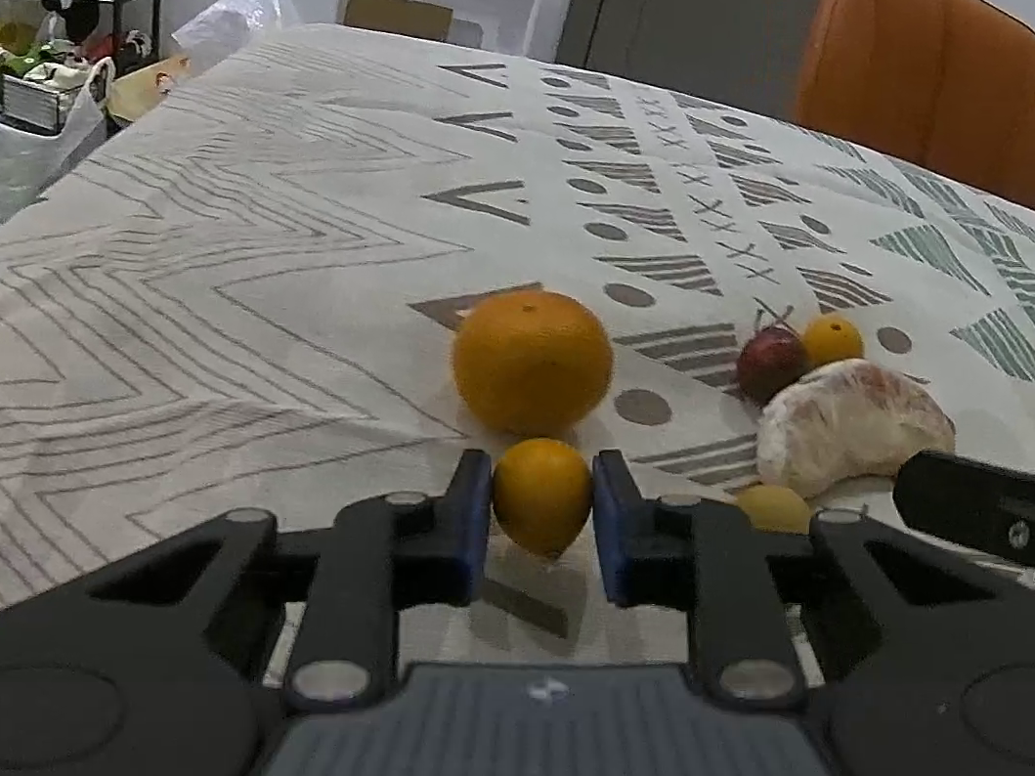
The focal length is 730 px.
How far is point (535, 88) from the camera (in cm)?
44.2
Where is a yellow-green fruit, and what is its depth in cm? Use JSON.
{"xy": [777, 508], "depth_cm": 17.3}
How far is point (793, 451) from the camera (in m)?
0.207
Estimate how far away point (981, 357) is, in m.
0.303
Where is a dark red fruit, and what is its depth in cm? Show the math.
Position in the image: (772, 359)
Edges: (739, 385), (800, 339)
Size in pixels = √((800 - 739)² + (385 - 339)²) = 76 px
Actual size ≈ 2.6 cm
Distance from the camera = focal length · actual size / size in pixels = 730 · 2.6 / 76 = 25.0 cm
